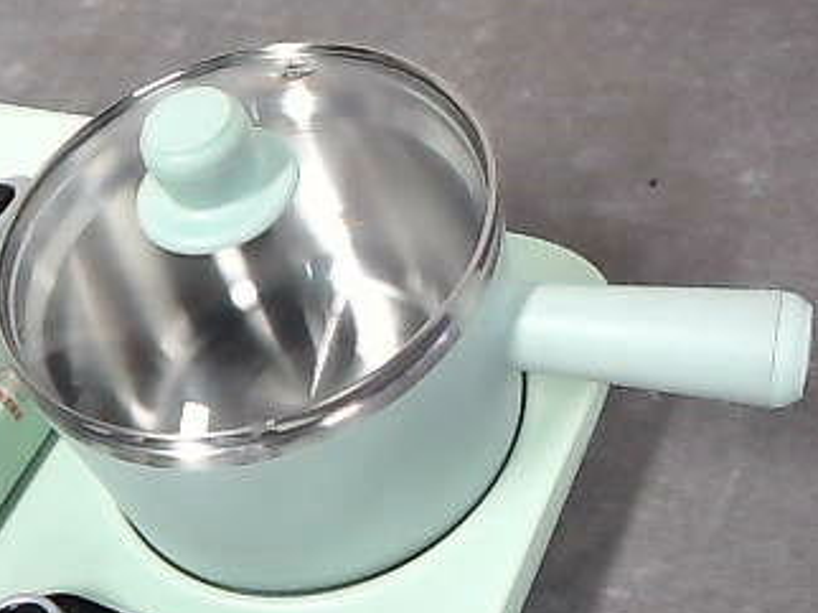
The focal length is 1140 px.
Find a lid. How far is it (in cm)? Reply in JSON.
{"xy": [252, 250], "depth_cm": 32.6}
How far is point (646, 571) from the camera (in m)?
0.399
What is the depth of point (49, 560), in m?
0.403
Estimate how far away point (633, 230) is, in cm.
48.5
